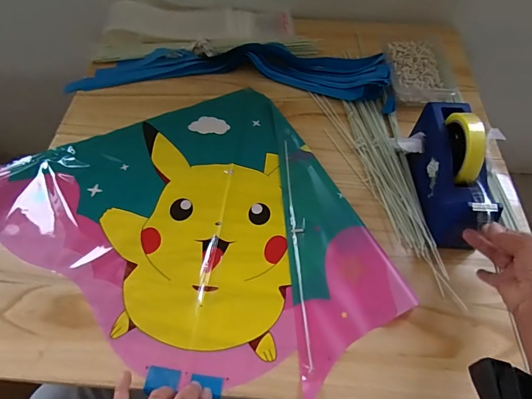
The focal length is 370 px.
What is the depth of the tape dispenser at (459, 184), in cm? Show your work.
Edges: (436, 102), (469, 249)
True span ≈ 21.1 cm
Span in the image = √((469 − 436)² + (249 − 102)²) = 151 px
Depth = focal length × true span / span in the image = 370 × 21.1 / 151 = 51.7 cm
